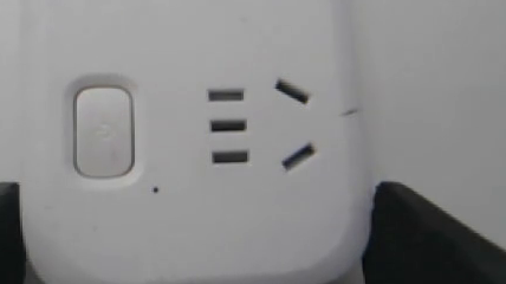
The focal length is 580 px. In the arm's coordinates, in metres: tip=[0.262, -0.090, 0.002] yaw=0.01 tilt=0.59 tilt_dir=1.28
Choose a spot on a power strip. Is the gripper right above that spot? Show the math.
Power strip: pixel (194, 166)
Going straight down, the gripper lands at: (202, 248)
Offset right in the image ≈ -0.004 m
Offset up in the image ≈ 0.016 m
Image right, in the arm's axes = (cos(yaw), sin(yaw)) = (cos(0.01), sin(0.01)) = (1.000, 0.010)
Image up, in the arm's axes = (-sin(yaw), cos(yaw)) = (-0.010, 1.000)
Move = offset right × image right + offset up × image up = -0.004 × (1.000, 0.010) + 0.016 × (-0.010, 1.000) = (-0.004, 0.016) m
Goal = tip + move = (0.262, -0.090) + (-0.004, 0.016) = (0.258, -0.074) m
Length of the move = √((-0.004)² + 0.016²) = 0.016 m
Lined up (within 0.02 m)? 0.016 < 0.02, so yes
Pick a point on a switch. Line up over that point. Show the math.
Switch: pixel (103, 108)
Going straight down, the gripper lands at: (202, 248)
Offset right in the image ≈ -0.022 m
Offset up in the image ≈ 0.027 m
Image right, in the arm's axes = (cos(yaw), sin(yaw)) = (cos(0.01), sin(0.01)) = (1.000, 0.010)
Image up, in the arm's axes = (-sin(yaw), cos(yaw)) = (-0.010, 1.000)
Move = offset right × image right + offset up × image up = -0.022 × (1.000, 0.010) + 0.027 × (-0.010, 1.000) = (-0.022, 0.027) m
Goal = tip + move = (0.262, -0.090) + (-0.022, 0.027) = (0.240, -0.063) m
Length of the move = √((-0.022)² + 0.027²) = 0.035 m
Already lined up (within 0.02 m)? 0.035 ≥ 0.02, so no
